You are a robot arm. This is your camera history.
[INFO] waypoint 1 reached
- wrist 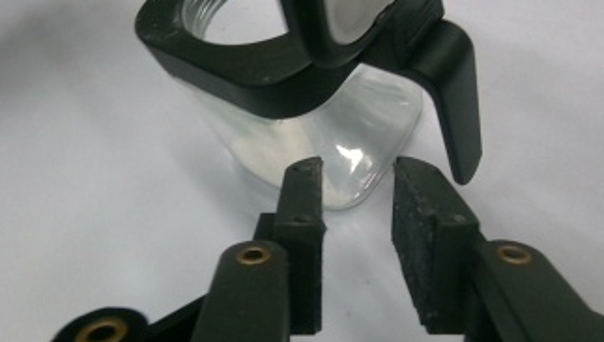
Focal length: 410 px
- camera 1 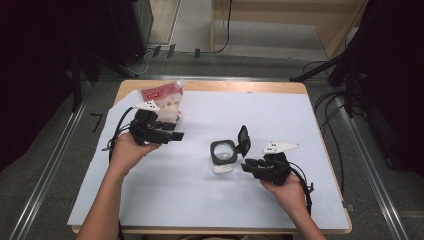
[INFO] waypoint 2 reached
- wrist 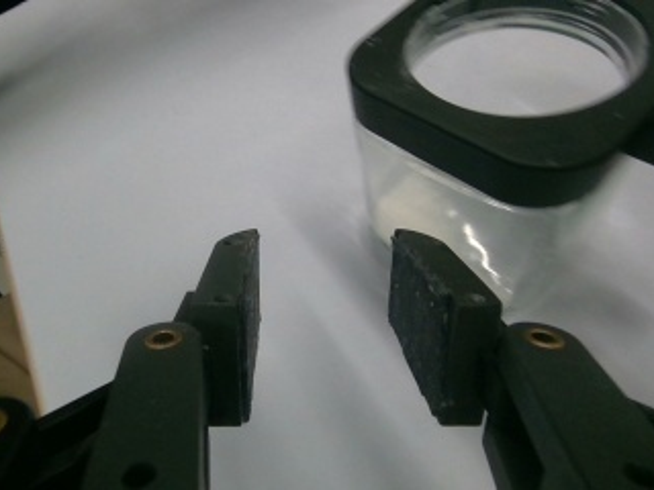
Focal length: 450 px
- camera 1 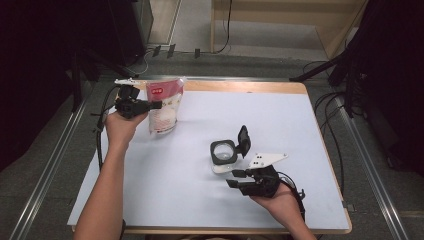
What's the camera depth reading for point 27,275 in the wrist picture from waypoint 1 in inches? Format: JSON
{"estimate_in": 8.0}

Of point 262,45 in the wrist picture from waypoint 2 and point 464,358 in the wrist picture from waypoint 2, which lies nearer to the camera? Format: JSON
{"estimate": "point 464,358 in the wrist picture from waypoint 2"}

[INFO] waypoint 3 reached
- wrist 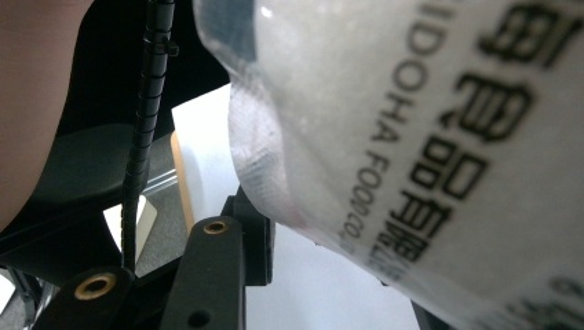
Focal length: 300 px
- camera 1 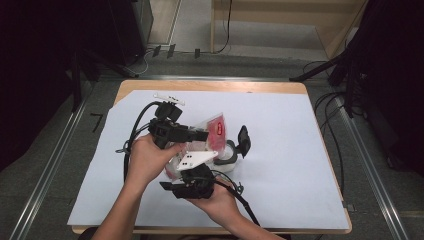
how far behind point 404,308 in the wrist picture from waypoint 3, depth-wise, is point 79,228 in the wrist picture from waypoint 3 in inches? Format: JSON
{"estimate_in": 2.3}

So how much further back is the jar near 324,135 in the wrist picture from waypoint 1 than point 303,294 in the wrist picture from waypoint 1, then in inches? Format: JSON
{"estimate_in": 4.4}

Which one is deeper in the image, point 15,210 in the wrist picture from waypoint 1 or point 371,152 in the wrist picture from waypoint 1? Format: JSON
{"estimate": "point 15,210 in the wrist picture from waypoint 1"}

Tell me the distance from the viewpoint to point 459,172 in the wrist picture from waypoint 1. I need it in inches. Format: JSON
{"estimate_in": 5.1}

